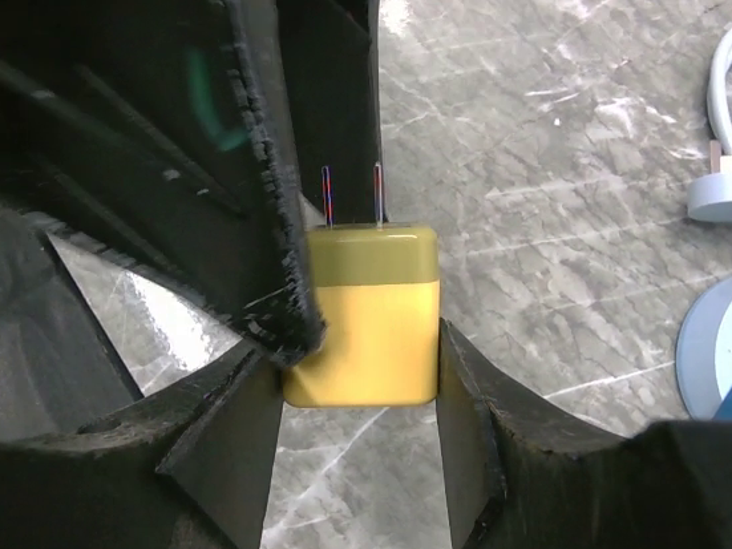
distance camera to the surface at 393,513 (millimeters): 247
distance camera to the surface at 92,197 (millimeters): 95
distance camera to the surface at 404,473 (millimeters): 250
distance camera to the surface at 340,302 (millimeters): 124
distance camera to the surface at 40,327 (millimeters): 245
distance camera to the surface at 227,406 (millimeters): 95
